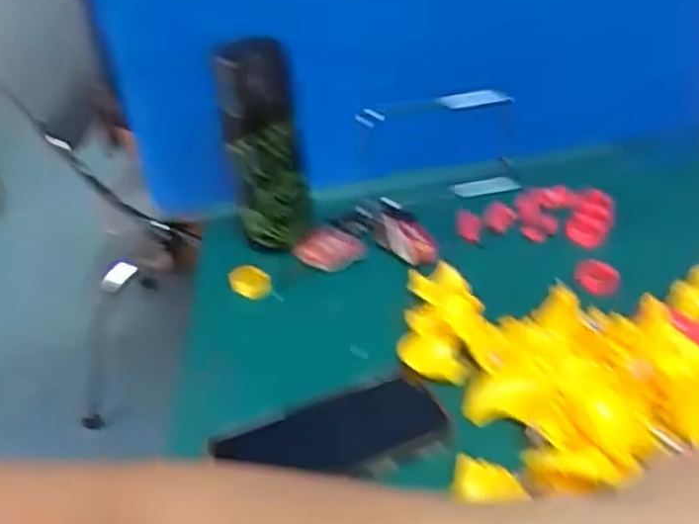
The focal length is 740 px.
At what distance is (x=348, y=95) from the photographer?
0.947m

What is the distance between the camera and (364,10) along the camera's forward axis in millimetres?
661

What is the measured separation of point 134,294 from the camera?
94.25 inches

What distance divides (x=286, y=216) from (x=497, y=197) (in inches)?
8.13

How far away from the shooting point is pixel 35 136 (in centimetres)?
226.0

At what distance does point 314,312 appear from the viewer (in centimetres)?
72.7

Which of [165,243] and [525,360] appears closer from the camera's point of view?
[525,360]

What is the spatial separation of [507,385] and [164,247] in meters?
1.082

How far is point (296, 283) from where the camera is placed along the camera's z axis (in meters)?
0.694

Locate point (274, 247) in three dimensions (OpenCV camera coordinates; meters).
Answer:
(-0.067, -0.013, 0.666)

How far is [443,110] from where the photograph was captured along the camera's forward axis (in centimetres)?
73.2

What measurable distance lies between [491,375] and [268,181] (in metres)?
0.269

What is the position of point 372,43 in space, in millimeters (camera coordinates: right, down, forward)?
(23, -223, 764)

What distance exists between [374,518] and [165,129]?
27.26 inches

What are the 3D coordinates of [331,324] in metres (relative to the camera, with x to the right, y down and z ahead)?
(-0.018, 0.063, 0.734)

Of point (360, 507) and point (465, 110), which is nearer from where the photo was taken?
point (360, 507)

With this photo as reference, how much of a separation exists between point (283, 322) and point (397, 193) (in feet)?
0.592

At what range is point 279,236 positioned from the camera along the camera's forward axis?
66.2 cm

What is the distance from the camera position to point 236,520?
0.300 m

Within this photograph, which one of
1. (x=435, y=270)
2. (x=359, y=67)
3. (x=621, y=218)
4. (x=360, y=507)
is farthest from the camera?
(x=359, y=67)

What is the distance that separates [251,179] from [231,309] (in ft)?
0.629

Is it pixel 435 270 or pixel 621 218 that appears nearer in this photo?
pixel 435 270

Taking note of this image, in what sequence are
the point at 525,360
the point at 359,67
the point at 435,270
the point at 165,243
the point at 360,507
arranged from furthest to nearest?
the point at 165,243 > the point at 359,67 > the point at 435,270 > the point at 525,360 > the point at 360,507
